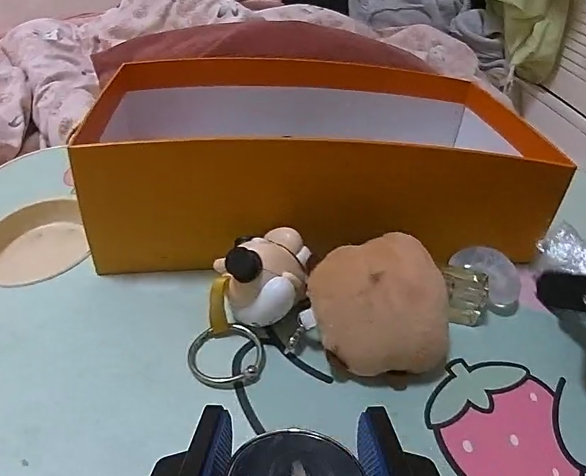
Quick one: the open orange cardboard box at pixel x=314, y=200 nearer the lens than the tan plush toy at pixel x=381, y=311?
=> No
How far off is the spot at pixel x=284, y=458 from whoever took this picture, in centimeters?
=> 8.7
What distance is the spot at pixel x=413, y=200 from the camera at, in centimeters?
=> 19.1
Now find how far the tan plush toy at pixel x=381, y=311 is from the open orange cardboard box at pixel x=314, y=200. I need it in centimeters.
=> 5.8
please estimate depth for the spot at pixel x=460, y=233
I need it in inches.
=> 8.2
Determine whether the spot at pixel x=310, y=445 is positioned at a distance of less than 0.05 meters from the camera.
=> No
